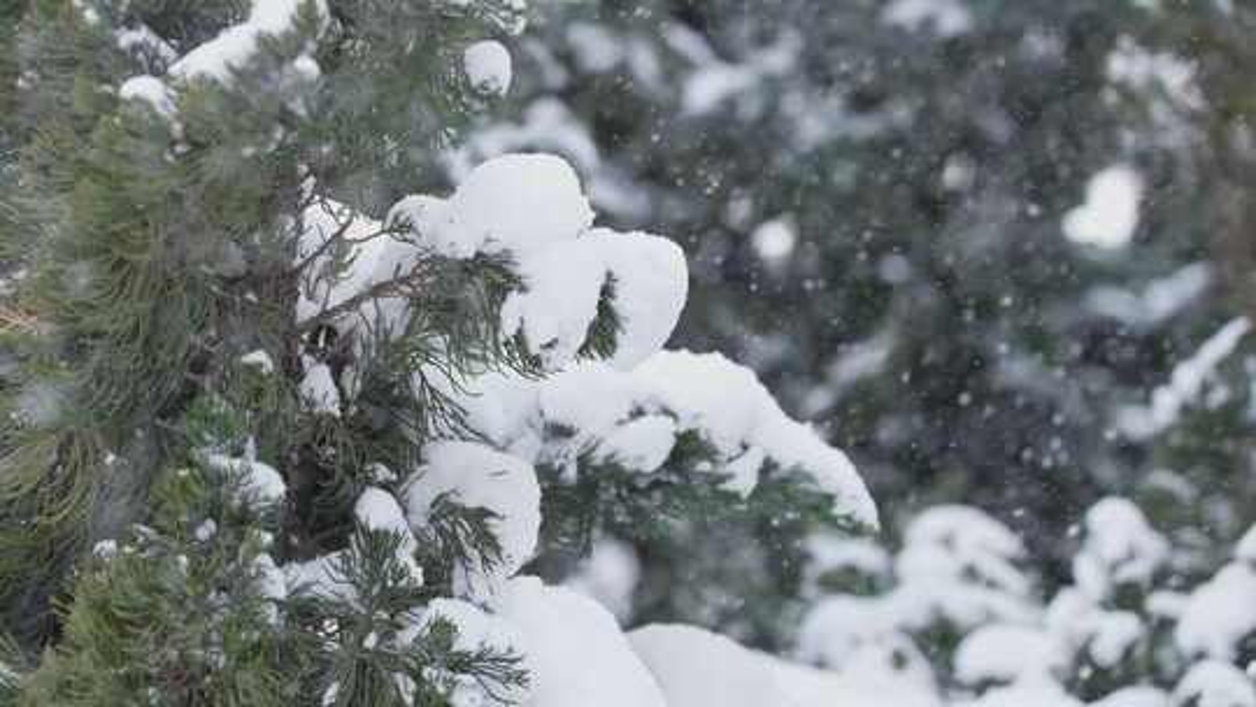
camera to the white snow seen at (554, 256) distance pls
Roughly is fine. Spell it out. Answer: One hundred seventy-three centimetres
